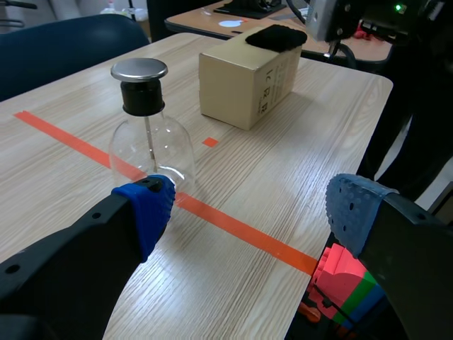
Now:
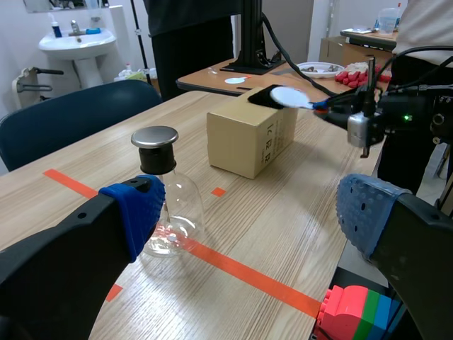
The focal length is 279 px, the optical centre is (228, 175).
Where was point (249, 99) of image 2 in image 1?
[247, 40]
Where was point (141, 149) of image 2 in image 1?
[123, 83]
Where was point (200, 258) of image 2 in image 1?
[190, 211]
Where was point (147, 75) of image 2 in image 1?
[132, 15]
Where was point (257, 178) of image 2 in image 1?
[252, 129]
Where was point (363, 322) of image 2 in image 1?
[364, 282]
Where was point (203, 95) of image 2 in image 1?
[195, 38]
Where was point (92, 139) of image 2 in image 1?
[70, 80]
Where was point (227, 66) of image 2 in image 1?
[222, 8]
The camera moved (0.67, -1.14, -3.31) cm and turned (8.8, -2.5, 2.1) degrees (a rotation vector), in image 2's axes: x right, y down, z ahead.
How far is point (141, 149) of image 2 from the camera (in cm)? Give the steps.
Match in image 1: (123, 83)
Lens distortion: small
Corrected for the turn = (123, 83) rotated by (-8.8, 2.5, -2.1) degrees = (138, 133)
Shift in y = 133 - 149 = -16 px
Pixels from centre = 133 - 175 = -42 px
Depth = (focal length * move down - pixels from centre * move ahead) / shift = (279 * (-1.14) - (-42) * (-3.31)) / (-16) = (-318.06 - 139.02) / (-16) = -457.08 / (-16) = 28.6 cm
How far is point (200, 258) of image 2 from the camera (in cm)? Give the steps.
Match in image 1: (190, 211)
Lens distortion: small
Corrected for the turn = (190, 211) rotated by (-8.8, 2.5, -2.1) degrees = (203, 257)
Shift in x = 203 - 200 = 3 px, too small to triangulate
Estimated depth: about 35.0 cm
